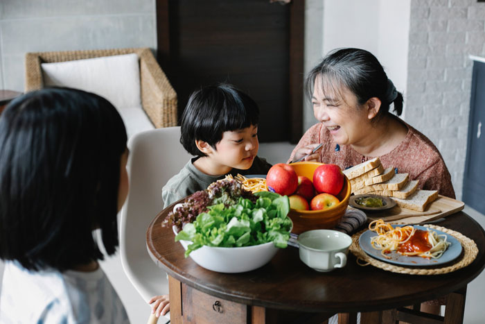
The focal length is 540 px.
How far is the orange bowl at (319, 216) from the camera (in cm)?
125.2
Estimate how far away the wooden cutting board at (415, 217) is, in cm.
143.5
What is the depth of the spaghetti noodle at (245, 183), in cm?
147.0
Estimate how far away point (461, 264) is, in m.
1.184
